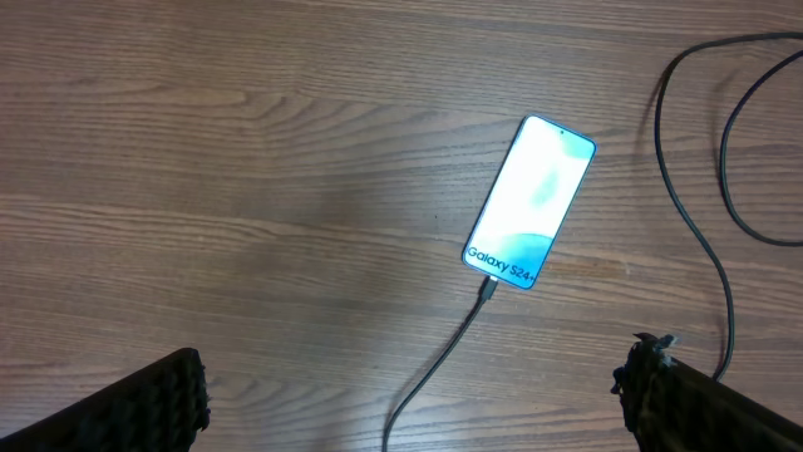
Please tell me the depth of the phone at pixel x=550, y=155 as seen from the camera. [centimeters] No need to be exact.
39 cm
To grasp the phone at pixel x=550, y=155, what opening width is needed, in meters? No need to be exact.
0.08 m
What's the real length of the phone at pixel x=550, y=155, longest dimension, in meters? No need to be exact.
0.16 m
